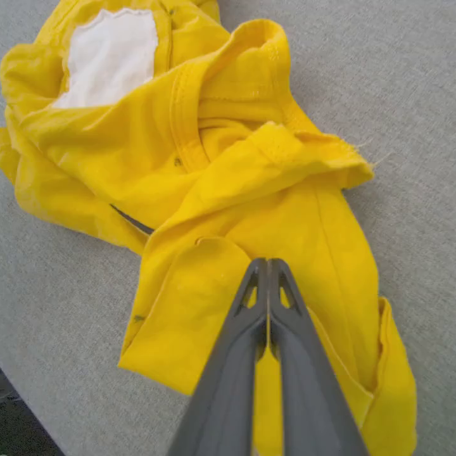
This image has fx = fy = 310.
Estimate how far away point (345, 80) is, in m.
0.181
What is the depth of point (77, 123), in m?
0.150
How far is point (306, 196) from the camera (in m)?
0.120
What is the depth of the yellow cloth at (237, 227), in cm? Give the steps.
True size ≈ 10.4 cm
Edge pixels: (138, 288), (358, 153)
Apparent size = sqrt((358 - 138)^2 + (288 - 153)^2) = 258 px
Depth = focal length * true size / apparent size = 310 * 10.4 / 258 = 12.5 cm
